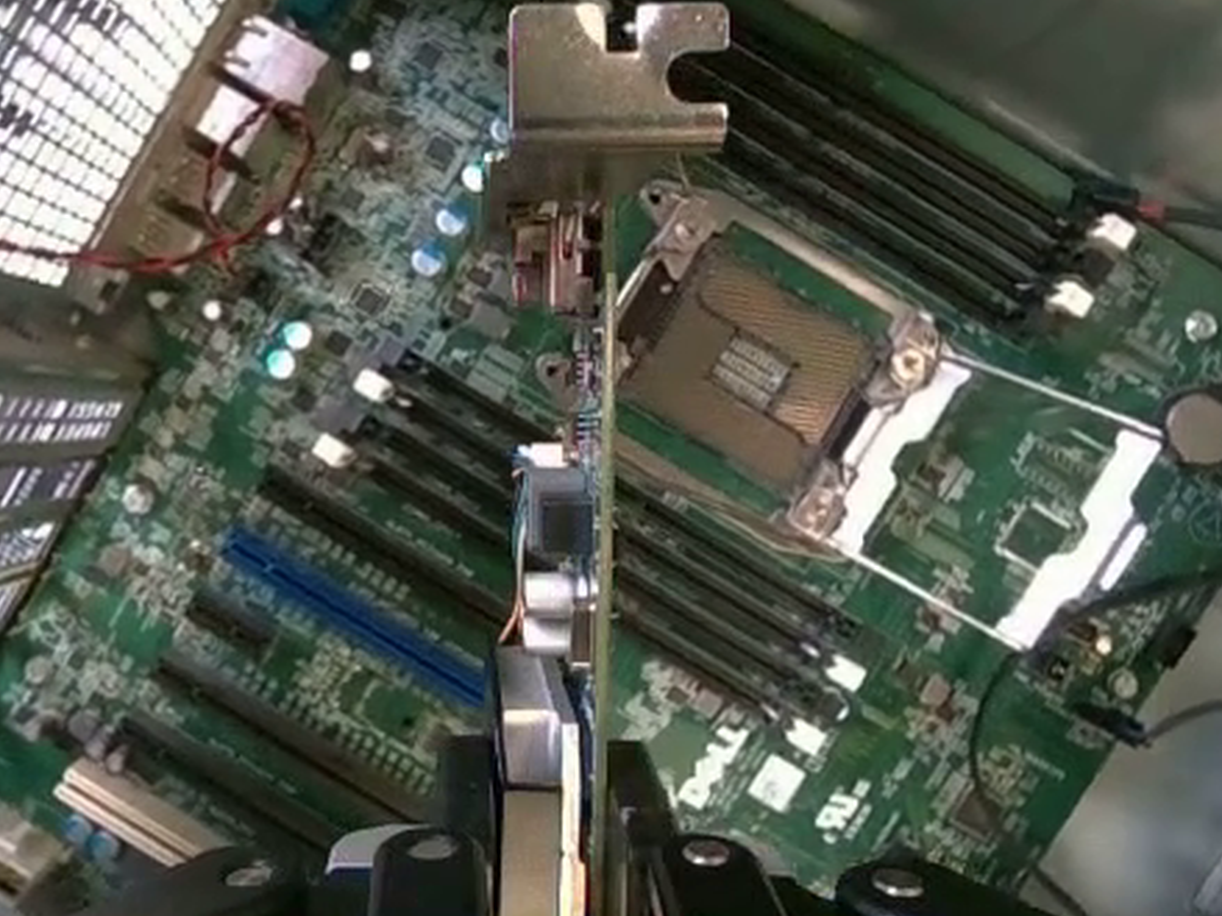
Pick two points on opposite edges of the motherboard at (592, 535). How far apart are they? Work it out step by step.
Actual size: about 29.4 cm
Edges: (151, 286), (1072, 806)
Size in the image = sqrt((1072 - 151)^2 + (806 - 286)^2) = 1058 px
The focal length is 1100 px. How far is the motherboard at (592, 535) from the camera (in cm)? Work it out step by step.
Distance = focal length * actual size / size in the image = 1100 * 29.4 / 1058 = 30.6 cm
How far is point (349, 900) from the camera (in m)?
0.105
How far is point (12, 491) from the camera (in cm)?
26.5
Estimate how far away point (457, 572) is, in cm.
30.7
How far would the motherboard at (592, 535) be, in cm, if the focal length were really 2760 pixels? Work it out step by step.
Distance = focal length * actual size / size in the image = 2760 * 29.4 / 1058 = 76.7 cm
